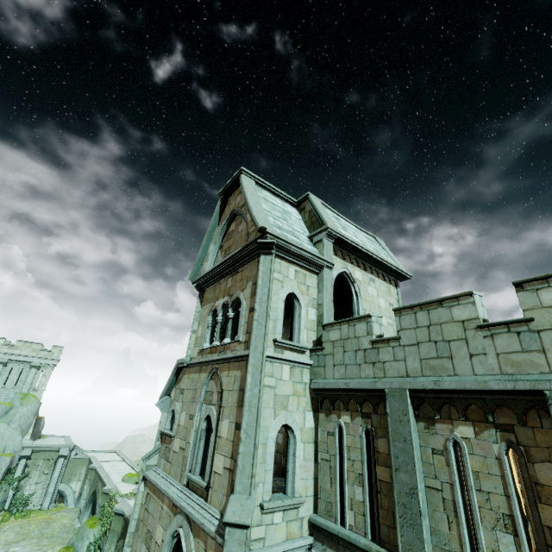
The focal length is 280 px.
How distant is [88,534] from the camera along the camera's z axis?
2092cm

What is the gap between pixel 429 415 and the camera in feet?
21.6

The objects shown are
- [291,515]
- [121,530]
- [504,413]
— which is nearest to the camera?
[504,413]

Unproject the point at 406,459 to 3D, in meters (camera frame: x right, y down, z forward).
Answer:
(3.05, 4.28, 6.44)

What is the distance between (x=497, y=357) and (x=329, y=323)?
4.77m

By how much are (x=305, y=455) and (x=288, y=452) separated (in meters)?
0.60

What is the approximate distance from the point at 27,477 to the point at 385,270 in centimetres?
4294

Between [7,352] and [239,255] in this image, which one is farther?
[7,352]

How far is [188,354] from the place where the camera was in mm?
12844

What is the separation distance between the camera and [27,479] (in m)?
30.2

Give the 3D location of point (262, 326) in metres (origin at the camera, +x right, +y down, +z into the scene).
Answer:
(-0.43, 1.64, 8.96)

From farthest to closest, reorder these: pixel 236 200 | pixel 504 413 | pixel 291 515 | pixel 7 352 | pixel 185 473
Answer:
pixel 7 352
pixel 236 200
pixel 185 473
pixel 291 515
pixel 504 413

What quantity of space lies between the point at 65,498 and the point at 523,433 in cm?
4536

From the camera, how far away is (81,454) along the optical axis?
3406cm

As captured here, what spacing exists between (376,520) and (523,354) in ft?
17.1

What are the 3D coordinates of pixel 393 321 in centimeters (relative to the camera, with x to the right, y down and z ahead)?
(610, 234, 1429)

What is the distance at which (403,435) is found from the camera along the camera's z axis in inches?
262

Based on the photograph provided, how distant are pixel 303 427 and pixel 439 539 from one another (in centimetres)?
410

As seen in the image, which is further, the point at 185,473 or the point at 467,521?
the point at 185,473

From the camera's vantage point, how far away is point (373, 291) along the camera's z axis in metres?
13.9

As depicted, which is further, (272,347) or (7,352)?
(7,352)

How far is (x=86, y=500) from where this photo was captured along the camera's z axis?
2814 centimetres

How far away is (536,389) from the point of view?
511cm
